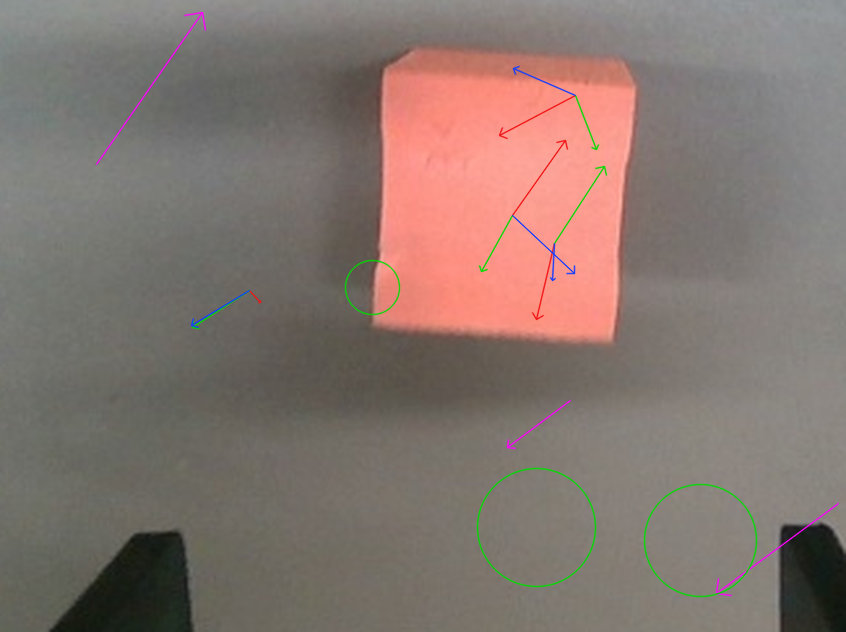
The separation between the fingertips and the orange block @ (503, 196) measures 3.9 inches.
